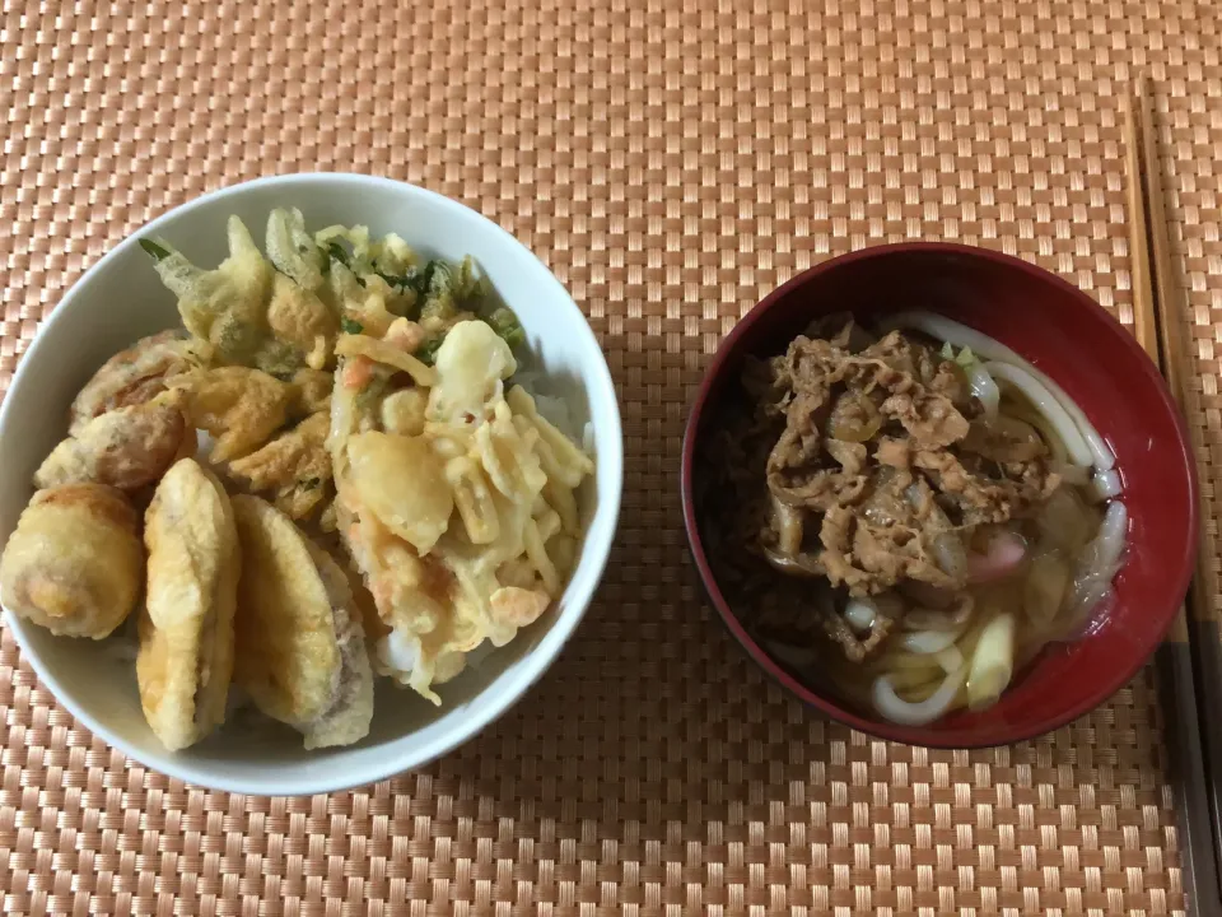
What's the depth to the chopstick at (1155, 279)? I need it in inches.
approximately 14.1 inches

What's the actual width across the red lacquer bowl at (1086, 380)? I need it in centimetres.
approximately 11.3 centimetres

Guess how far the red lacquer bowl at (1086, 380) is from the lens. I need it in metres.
approximately 0.321 metres

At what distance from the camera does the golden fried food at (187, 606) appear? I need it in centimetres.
approximately 26.7 centimetres

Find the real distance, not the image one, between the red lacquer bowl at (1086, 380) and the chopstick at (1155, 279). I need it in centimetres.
approximately 5.7 centimetres

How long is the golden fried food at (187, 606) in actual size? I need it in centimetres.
approximately 5.8 centimetres

